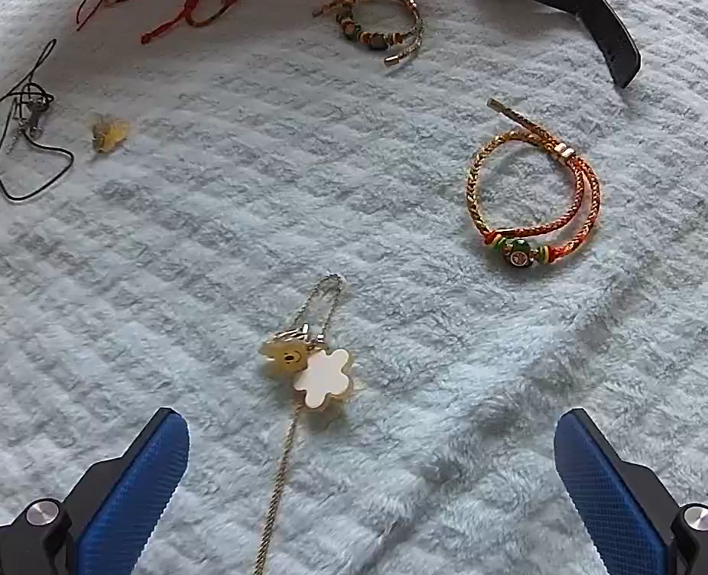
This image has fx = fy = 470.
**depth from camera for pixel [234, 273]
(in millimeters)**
Looks like 163 mm.

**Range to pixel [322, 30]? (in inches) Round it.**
It's about 9 in away.

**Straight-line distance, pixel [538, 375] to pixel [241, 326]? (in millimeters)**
~97 mm

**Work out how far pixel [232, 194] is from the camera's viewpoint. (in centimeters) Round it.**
Looks like 18 cm.

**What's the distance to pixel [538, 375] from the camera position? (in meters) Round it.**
Somewhere near 0.13 m.

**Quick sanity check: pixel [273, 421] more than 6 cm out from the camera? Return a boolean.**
True

